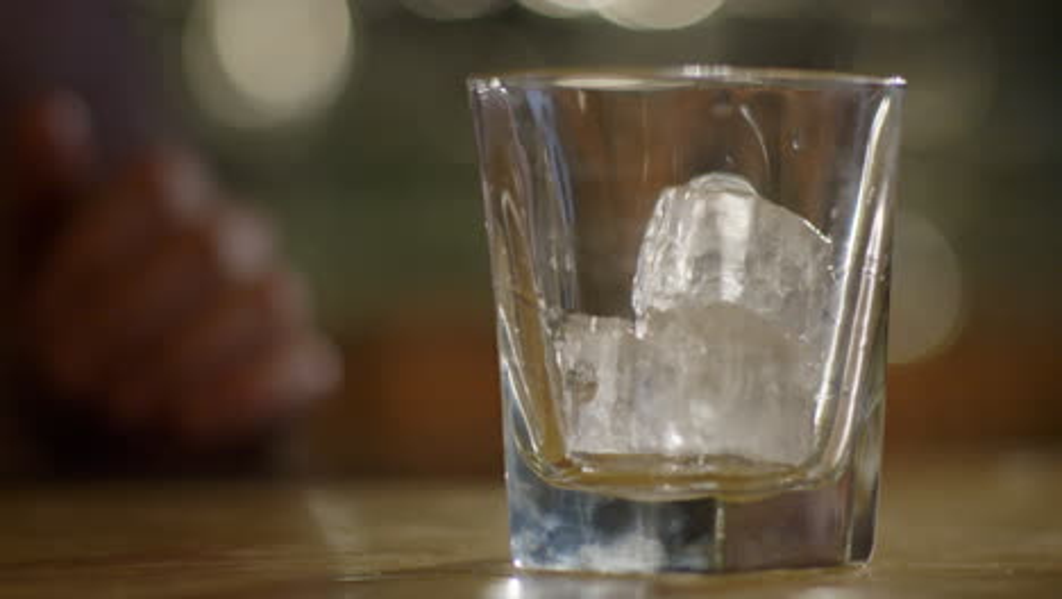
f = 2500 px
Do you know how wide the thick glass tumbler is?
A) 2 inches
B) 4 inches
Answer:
B
